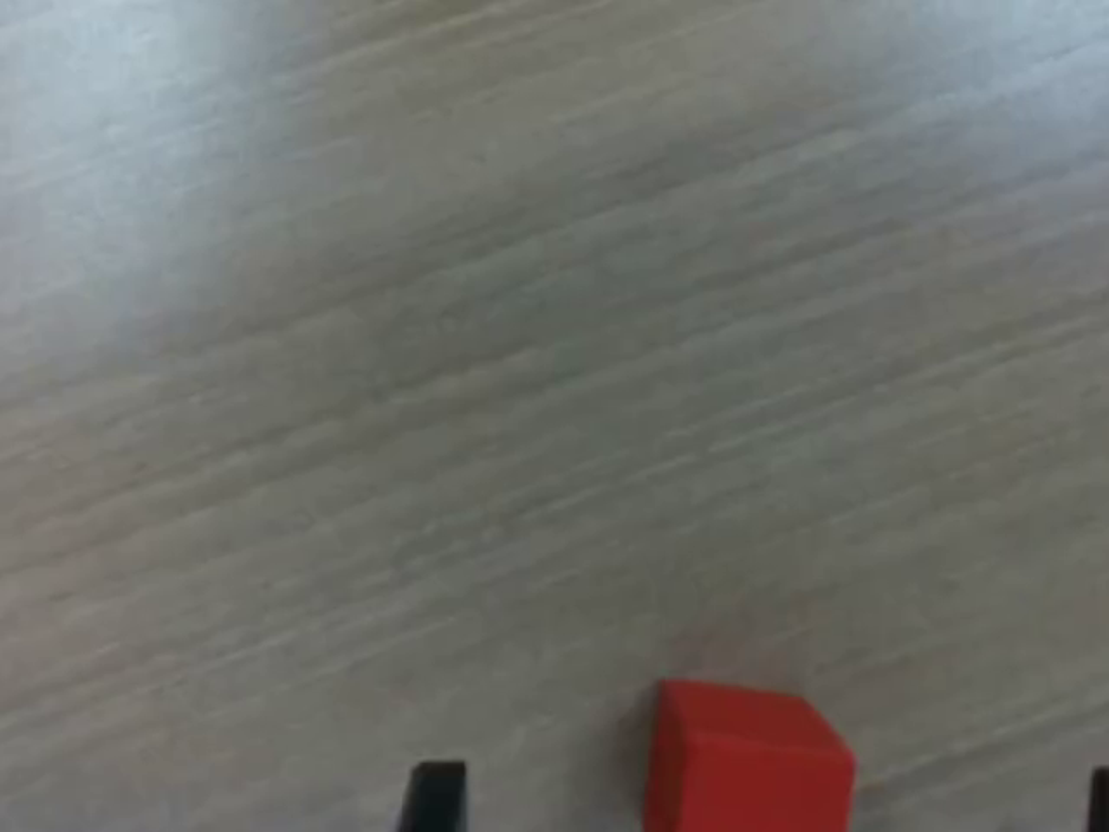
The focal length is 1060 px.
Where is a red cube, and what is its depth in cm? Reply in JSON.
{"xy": [745, 758], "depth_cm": 15.2}
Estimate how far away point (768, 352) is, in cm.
17.7
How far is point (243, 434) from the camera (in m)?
0.172
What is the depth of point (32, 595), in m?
0.172
